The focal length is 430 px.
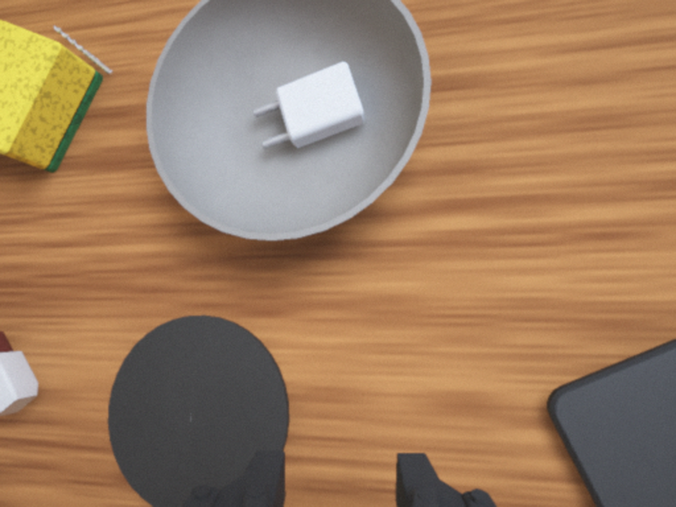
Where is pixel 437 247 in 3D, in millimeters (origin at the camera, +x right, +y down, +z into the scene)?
(49, -3, 211)

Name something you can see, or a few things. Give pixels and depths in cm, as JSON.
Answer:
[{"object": "coaster", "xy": [194, 408], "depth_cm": 21.9}, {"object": "bowl", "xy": [244, 77], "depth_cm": 23.9}, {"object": "charger", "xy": [316, 107], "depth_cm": 21.4}]

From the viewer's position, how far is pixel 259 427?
0.212 metres

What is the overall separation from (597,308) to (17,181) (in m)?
0.334

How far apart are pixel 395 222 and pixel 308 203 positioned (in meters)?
0.045

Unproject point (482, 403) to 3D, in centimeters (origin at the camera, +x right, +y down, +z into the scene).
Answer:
(6.7, 6.9, 19.7)

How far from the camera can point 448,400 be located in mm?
200

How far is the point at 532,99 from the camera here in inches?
8.35

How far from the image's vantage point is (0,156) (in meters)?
0.273

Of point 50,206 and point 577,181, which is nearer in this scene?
point 577,181

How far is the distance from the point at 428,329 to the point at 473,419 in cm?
4.5

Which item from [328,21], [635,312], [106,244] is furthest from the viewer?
[106,244]

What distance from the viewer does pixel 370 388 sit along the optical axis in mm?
208

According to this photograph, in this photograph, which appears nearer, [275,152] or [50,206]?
[275,152]

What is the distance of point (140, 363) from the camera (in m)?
0.229

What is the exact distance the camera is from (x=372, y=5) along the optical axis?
8.15 inches

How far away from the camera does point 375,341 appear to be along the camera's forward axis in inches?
8.28

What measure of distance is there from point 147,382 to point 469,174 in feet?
0.653
